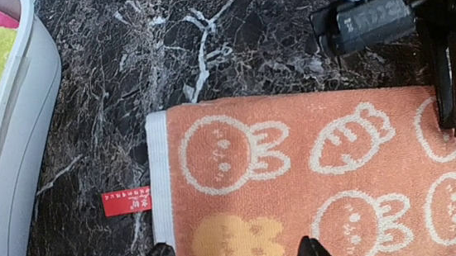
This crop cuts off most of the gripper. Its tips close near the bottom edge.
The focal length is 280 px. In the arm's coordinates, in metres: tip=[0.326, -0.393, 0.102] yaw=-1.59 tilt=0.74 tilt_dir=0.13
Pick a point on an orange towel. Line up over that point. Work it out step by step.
Orange towel: at (354, 169)
Spot straight below the gripper: (253, 229)
Offset right in the image ≈ 0.064 m
Offset up in the image ≈ 0.033 m
Image right, in the arm's axes = (cos(yaw), sin(yaw)) = (cos(-1.59), sin(-1.59)) = (-0.019, -1.000)
Image up, in the arm's axes = (-sin(yaw), cos(yaw)) = (1.000, -0.019)
Move = offset right · image right + offset up · image up = 0.064 · (-0.019, -1.000) + 0.033 · (1.000, -0.019) = (0.032, -0.065) m
Target = tip + move = (0.326, -0.393) + (0.032, -0.065) = (0.358, -0.458) m
Length of the move = √(0.032² + (-0.065)²) = 0.072 m
Lined up before moving (within 0.02 m)? 0.072 ≥ 0.02, so no
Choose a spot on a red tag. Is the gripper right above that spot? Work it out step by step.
Red tag: at (135, 200)
Spot straight below the gripper: (253, 229)
Offset right in the image ≈ -0.086 m
Offset up in the image ≈ 0.016 m
Image right, in the arm's axes = (cos(yaw), sin(yaw)) = (cos(-1.59), sin(-1.59)) = (-0.019, -1.000)
Image up, in the arm's axes = (-sin(yaw), cos(yaw)) = (1.000, -0.019)
Move = offset right · image right + offset up · image up = -0.086 · (-0.019, -1.000) + 0.016 · (1.000, -0.019) = (0.018, 0.086) m
Target = tip + move = (0.326, -0.393) + (0.018, 0.086) = (0.344, -0.307) m
Length of the move = √(0.018² + 0.086²) = 0.088 m
Lined up (within 0.02 m)? 0.088 ≥ 0.02, so no
